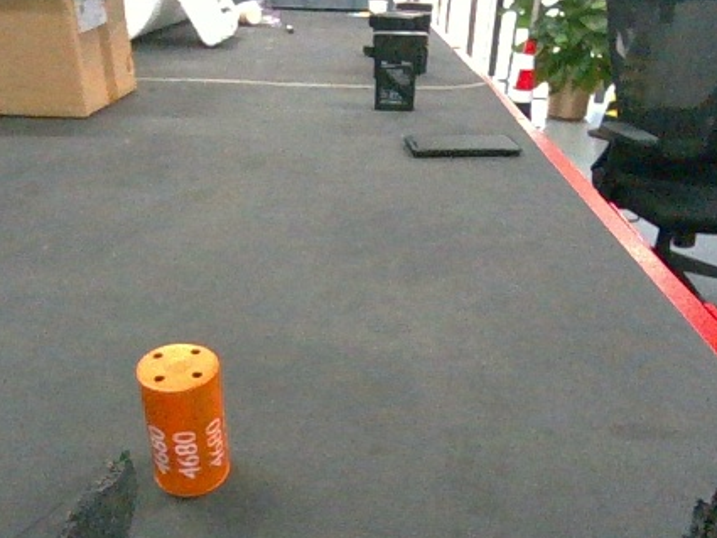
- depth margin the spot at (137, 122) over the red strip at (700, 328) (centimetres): 55.6
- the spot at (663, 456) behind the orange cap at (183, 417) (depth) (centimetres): 8.2
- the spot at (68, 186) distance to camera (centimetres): 86.9
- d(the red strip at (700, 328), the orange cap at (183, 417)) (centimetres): 46.2
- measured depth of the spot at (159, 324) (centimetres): 56.2
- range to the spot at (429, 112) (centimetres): 127.1
